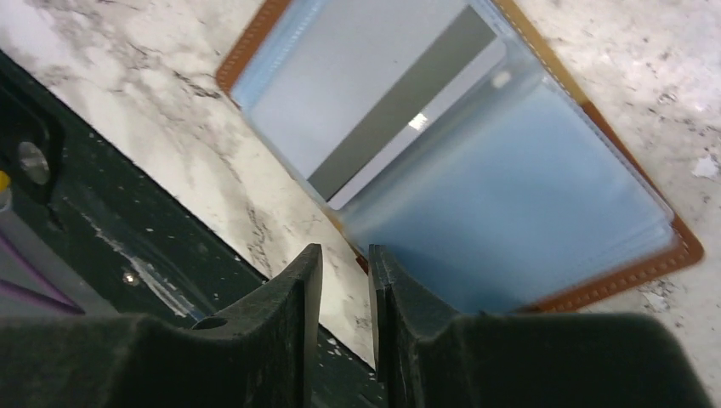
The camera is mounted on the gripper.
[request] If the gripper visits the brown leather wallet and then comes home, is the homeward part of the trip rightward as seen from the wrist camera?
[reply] no
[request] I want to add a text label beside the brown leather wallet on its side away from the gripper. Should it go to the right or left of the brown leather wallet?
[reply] right
